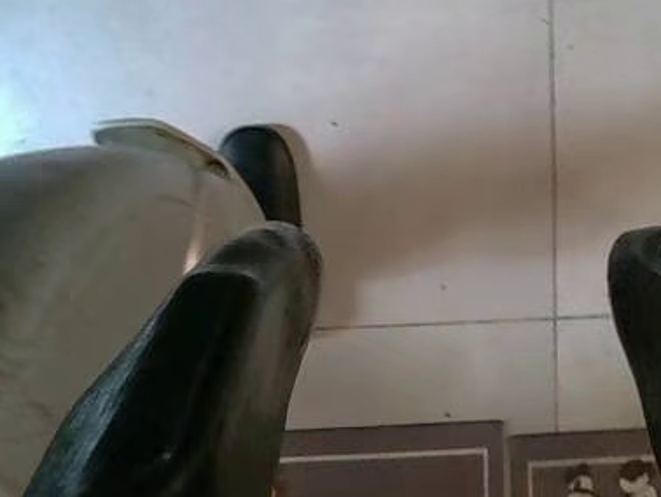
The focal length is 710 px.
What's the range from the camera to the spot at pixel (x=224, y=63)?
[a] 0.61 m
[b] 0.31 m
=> [a] 0.61 m
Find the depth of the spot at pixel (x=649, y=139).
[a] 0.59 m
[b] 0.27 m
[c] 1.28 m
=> [a] 0.59 m
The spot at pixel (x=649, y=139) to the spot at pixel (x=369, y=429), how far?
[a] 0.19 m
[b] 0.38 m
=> [b] 0.38 m
